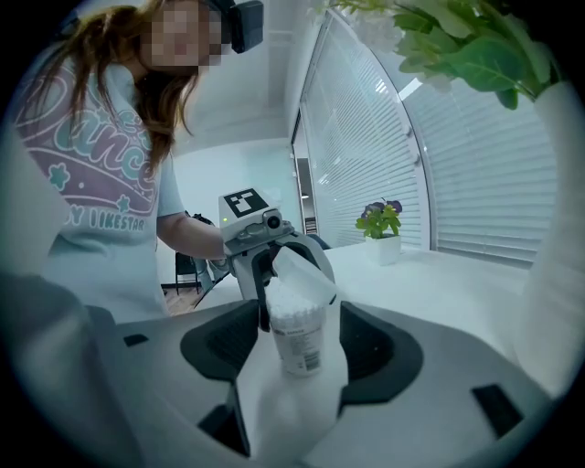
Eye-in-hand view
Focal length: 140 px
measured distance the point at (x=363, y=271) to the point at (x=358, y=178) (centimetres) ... 55
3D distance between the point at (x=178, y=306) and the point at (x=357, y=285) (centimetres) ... 241
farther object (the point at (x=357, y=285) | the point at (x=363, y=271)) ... point at (x=363, y=271)
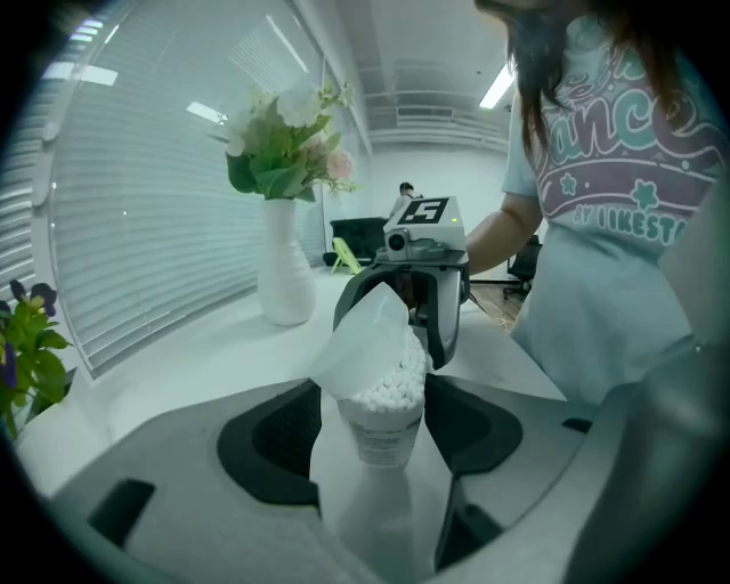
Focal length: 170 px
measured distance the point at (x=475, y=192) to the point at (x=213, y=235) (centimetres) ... 373
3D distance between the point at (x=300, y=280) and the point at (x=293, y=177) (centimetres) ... 15
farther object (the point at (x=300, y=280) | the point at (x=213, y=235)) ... point at (x=213, y=235)
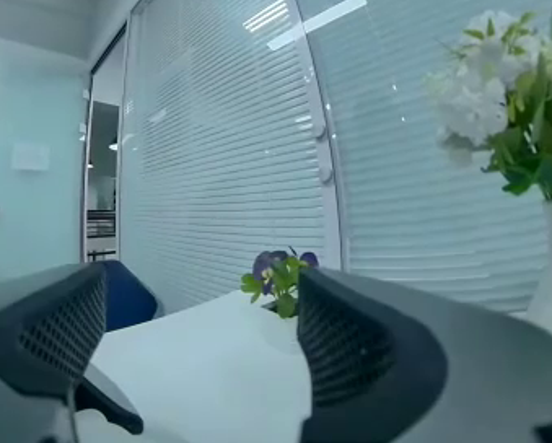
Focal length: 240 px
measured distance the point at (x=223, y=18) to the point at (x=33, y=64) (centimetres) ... 190
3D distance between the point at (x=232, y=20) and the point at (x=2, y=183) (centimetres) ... 191
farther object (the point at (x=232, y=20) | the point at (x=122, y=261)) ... point at (x=122, y=261)
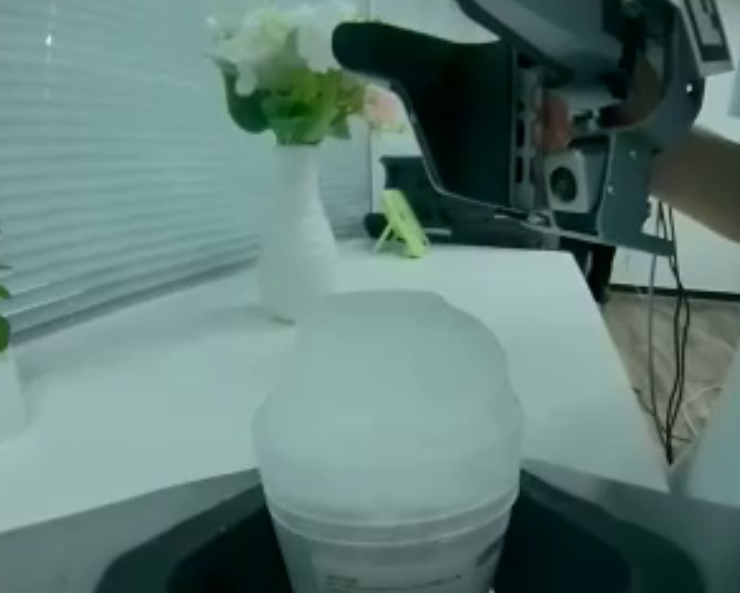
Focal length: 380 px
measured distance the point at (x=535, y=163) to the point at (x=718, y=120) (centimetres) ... 366
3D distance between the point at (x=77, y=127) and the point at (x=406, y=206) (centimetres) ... 63
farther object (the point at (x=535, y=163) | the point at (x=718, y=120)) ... point at (x=718, y=120)
